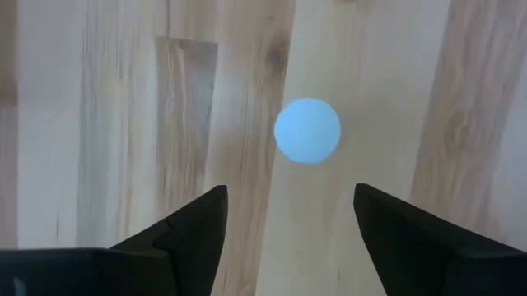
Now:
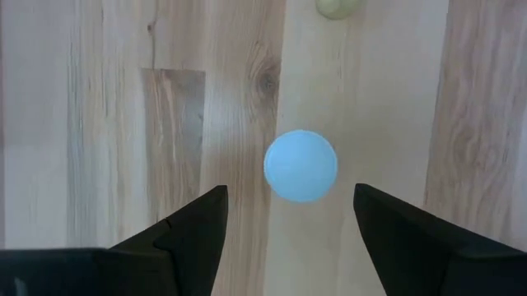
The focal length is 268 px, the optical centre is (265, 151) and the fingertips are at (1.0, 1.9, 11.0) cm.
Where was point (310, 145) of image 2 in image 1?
[317, 112]
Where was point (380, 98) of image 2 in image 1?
[381, 77]
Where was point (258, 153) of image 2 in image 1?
[263, 125]
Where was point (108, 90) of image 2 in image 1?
[122, 54]
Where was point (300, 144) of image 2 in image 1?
[307, 110]
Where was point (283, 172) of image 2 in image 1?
[290, 137]
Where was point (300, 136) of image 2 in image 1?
[308, 103]
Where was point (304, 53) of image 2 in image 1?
[313, 31]
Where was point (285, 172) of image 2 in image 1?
[291, 137]
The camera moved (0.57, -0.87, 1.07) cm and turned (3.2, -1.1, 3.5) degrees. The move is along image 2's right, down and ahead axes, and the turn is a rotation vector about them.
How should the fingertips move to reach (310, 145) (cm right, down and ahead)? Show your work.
Match in image 1: (317, 112)
Lens distortion: small
With the camera's turn undone = (317, 112) rotated by (-3.2, 1.1, -3.5) degrees = (320, 124)
Shift in y = 124 − 145 = -21 px
Pixels from centre = 124 − 151 = -27 px
Depth = (focal length × move down − pixels from centre × move ahead) ÷ shift = (268 × (-0.87) − (-27) × 1.07) ÷ (-21) = (-233.16 − (-28.89)) ÷ (-21) = -204.27 ÷ (-21) = 9.7 cm
Right of the camera = (x − centre x) × depth ÷ focal length = (310 − 265) × 9.7 ÷ 268 = 1.6 cm
Down from the camera = (y − centre y) × depth ÷ focal length = (145 − 151) × 9.7 ÷ 268 = -0.2 cm
Offset = (right, down, depth) − fingertips = (1.6, -0.2, 9.7) − (1.0, 1.9, 11.0) = (0.6, -2.1, -1.3) cm
Would the fingertips close on that exact spot? no
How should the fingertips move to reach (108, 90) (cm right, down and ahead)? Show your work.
Match in image 1: (122, 54)
Lens distortion: small
With the camera's turn undone = (122, 54) rotated by (-3.2, 1.1, -3.5) degrees = (126, 80)
Shift in x = 126 − 108 = 18 px
Pixels from centre = 126 − 265 = -139 px
Depth = (focal length × move right − pixels from centre × move ahead) ÷ shift = (268 × 0.57 − (-139) × 1.07) ÷ 18 = (152.76 − (-148.73)) ÷ 18 = 301.49 ÷ 18 = 16.7 cm
Right of the camera ≈ -9.9 cm
Down from the camera ≈ -3.9 cm
Offset = (right, down, depth) − fingertips = (-9.9, -3.9, 16.7) − (1.0, 1.9, 11.0) = (-10.9, -5.8, 5.7) cm
Would the fingertips close on that exact spot? no
